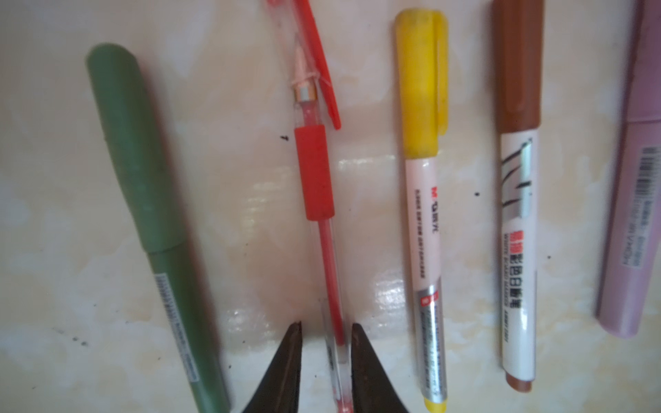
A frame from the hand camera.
> Tell me: which way should the gripper move sideways to avoid the red pen at (290,13), left or right?
Right
> The gripper should line up with the yellow pen at (421,24); which way should it move sideways?
Right
> Holding the green pen at (118,85) in place, does the gripper have to shift left to align with it horizontally? (Y/N)
Y
